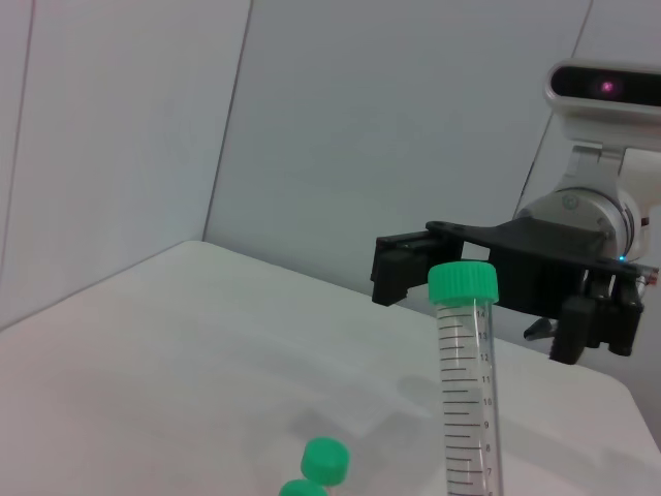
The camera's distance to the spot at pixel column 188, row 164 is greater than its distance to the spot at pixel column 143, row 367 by 23 cm.
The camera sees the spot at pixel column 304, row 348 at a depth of 62 cm.
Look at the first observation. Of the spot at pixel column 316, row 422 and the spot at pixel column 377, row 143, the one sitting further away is the spot at pixel column 377, row 143.
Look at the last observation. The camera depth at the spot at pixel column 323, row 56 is 77 cm.
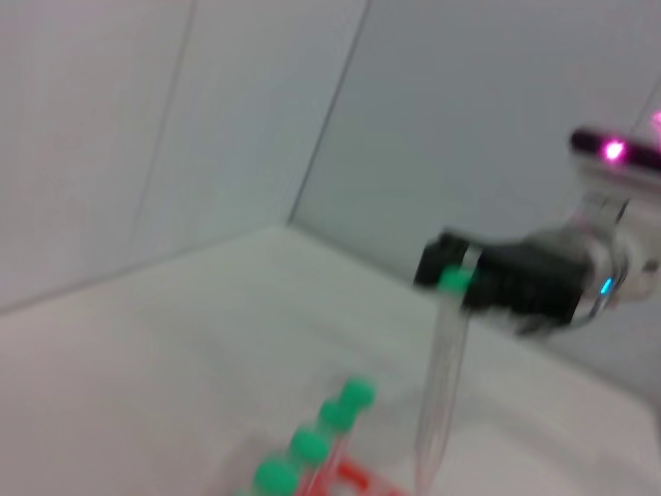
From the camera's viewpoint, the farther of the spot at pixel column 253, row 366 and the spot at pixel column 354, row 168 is the spot at pixel column 354, row 168.
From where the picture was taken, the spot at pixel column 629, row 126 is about 80 cm away.
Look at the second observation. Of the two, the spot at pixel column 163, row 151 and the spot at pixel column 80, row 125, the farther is the spot at pixel column 163, row 151.
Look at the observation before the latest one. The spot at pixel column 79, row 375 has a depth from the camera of 47 cm.
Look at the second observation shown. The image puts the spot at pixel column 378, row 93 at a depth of 90 cm.
